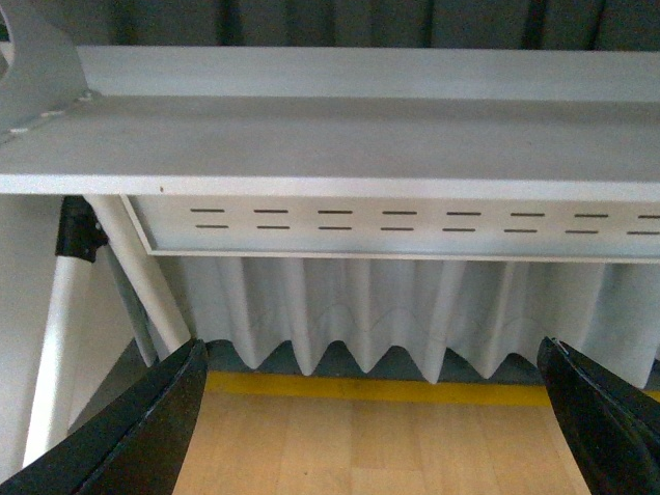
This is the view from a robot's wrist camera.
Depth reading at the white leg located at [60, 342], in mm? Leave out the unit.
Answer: 479
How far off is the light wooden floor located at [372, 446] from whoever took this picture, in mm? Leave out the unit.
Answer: 694
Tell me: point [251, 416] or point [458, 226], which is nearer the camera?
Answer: point [458, 226]
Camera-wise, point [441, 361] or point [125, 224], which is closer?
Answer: point [125, 224]
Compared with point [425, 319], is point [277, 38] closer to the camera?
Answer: yep
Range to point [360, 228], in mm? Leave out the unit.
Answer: 555
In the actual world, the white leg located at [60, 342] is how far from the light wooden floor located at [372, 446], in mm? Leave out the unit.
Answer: 497
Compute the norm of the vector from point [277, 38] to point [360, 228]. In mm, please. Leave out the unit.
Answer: 267
